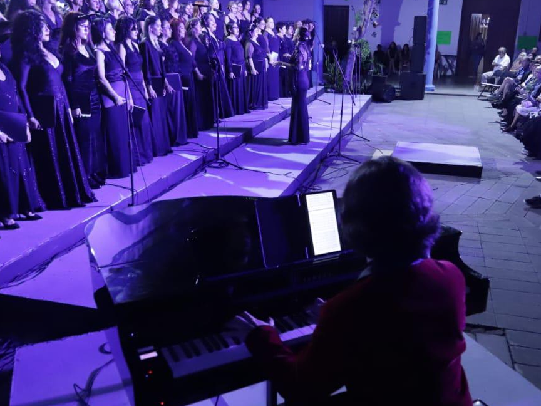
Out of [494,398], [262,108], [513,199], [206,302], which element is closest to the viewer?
[206,302]

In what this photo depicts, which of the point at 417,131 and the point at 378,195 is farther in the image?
the point at 417,131

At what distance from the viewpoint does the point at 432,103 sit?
12.7 m

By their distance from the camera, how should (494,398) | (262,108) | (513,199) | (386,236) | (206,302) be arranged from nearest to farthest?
(386,236), (206,302), (494,398), (513,199), (262,108)

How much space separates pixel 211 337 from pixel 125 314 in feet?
1.02

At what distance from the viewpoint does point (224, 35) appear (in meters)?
8.43

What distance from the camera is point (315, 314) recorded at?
6.65 ft

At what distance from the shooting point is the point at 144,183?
16.8 feet

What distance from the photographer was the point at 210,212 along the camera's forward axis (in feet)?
7.63

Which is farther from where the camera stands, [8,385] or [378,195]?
[8,385]

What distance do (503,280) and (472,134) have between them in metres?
6.01

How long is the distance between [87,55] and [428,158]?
4548 millimetres

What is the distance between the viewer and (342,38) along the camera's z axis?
18456 mm

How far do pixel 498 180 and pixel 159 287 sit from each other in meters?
5.82

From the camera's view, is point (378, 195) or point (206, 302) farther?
point (206, 302)

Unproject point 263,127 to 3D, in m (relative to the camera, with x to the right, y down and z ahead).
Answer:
(-0.11, -1.22, 8.43)

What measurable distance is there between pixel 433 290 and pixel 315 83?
12.7m

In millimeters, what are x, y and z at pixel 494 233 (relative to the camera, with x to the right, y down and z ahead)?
(2194, 297, 4914)

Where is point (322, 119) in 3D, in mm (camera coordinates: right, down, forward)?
(973, -1533, 9539)

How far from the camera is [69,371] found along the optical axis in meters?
2.93

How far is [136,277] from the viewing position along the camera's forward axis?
81.1 inches

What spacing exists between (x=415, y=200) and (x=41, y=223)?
11.7 feet

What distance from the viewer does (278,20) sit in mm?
19250
